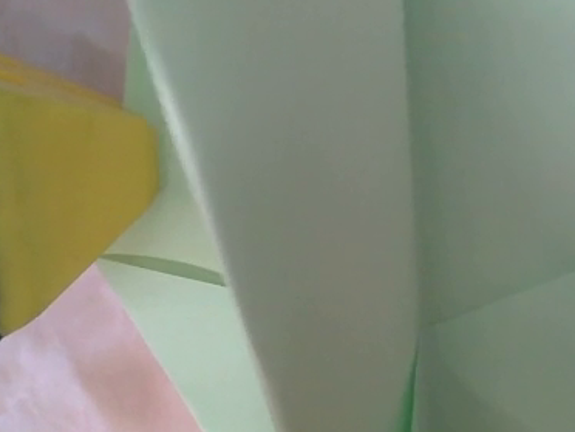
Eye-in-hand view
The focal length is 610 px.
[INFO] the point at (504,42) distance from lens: 3.6 in
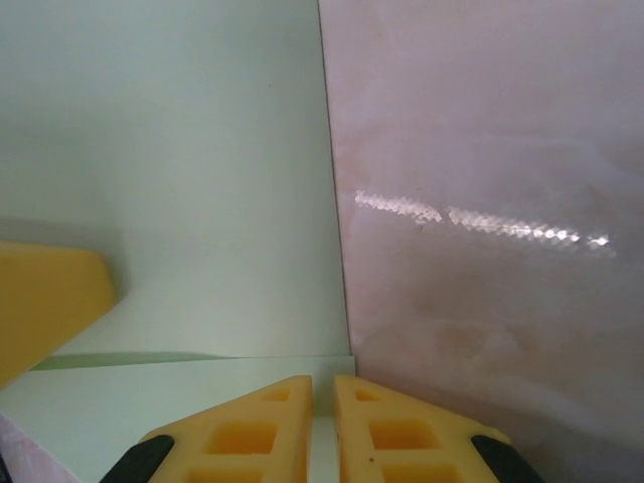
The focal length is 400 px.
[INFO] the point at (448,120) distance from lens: 3.0 in
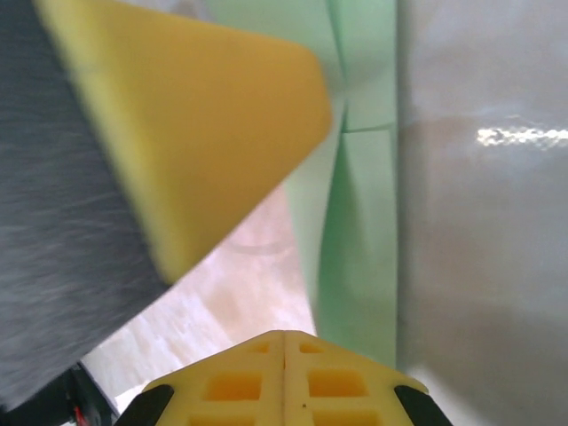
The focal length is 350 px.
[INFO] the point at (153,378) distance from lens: 9.0 in
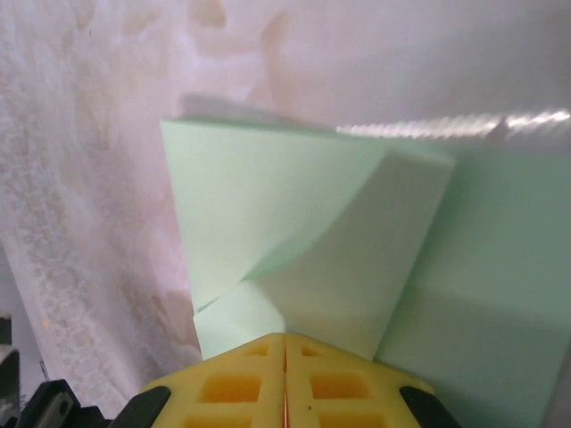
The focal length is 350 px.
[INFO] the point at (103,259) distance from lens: 7.3 in
